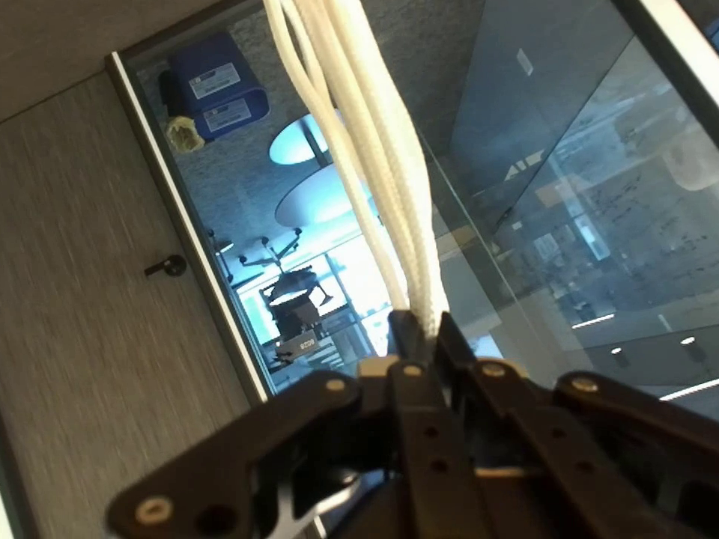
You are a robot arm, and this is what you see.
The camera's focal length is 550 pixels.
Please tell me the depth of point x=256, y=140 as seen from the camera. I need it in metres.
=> 3.402
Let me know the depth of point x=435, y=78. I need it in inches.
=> 149.7
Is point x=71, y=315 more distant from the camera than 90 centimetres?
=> Yes
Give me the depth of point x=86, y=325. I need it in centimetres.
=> 208.2
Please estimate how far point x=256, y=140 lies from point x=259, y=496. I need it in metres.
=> 3.470
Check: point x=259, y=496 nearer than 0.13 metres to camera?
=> Yes
